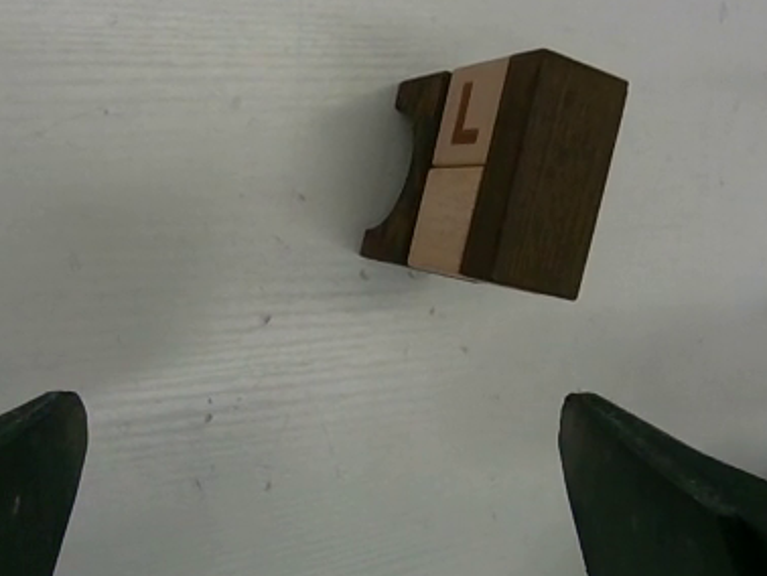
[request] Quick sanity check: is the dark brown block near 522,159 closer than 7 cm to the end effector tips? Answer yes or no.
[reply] No.
